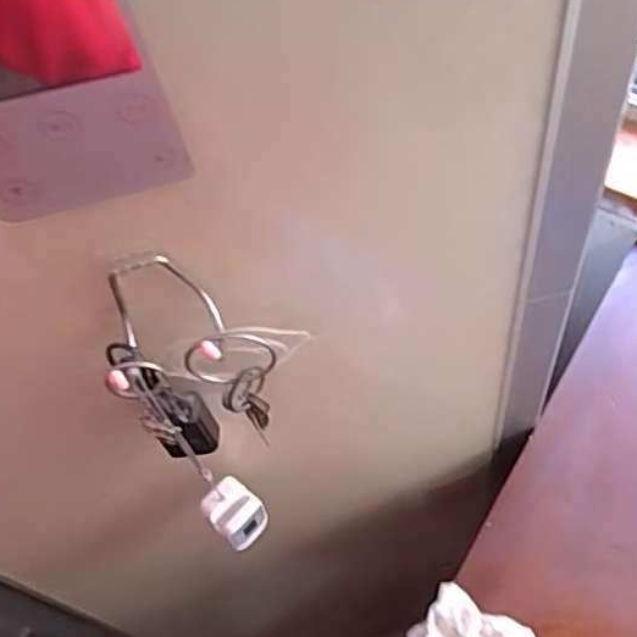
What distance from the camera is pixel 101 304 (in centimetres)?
35.1

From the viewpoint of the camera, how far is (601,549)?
23.01 inches

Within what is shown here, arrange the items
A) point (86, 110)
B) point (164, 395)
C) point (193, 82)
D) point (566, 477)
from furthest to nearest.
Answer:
point (566, 477) > point (164, 395) > point (193, 82) > point (86, 110)

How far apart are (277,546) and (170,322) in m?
0.395

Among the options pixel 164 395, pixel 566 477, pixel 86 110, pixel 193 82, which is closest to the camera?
pixel 86 110

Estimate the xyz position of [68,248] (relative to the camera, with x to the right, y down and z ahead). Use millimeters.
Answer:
(-105, -31, 318)

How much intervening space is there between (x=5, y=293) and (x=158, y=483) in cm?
23.1

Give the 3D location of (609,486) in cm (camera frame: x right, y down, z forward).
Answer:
(26.6, 15.4, 61.2)

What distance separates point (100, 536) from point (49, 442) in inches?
6.23

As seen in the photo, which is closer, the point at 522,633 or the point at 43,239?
the point at 43,239

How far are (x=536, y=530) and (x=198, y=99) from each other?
0.472m

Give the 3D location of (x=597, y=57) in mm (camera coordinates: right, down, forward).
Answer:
(127, -119, 298)

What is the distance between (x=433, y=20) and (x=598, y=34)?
0.084m

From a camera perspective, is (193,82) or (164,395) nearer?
(193,82)

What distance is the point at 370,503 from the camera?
2.261 feet

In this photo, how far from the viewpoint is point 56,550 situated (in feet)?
1.866

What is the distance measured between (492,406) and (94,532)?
32.4cm

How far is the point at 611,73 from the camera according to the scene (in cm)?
30.9

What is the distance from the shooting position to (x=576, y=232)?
1.360 ft

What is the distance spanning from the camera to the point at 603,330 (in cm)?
69.9

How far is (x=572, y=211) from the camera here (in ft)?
1.299

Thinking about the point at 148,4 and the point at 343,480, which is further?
the point at 343,480

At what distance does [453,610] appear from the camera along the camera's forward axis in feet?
1.819
